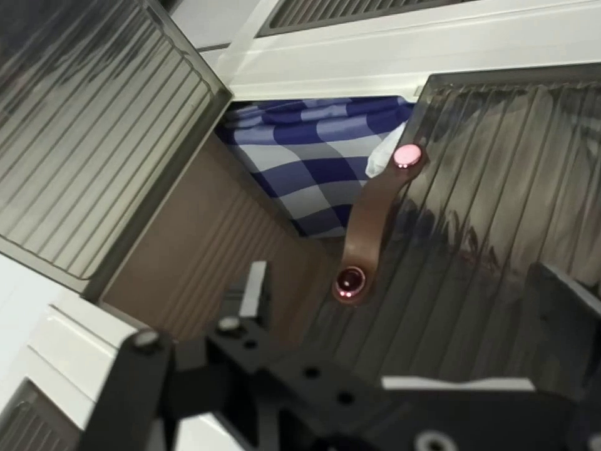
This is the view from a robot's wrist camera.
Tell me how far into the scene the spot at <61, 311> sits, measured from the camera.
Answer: 33.3 cm
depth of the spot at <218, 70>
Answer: 41.3 cm
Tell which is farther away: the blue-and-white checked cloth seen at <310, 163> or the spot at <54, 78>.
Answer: the blue-and-white checked cloth seen at <310, 163>
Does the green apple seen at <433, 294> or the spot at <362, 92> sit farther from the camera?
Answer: no green apple in this image
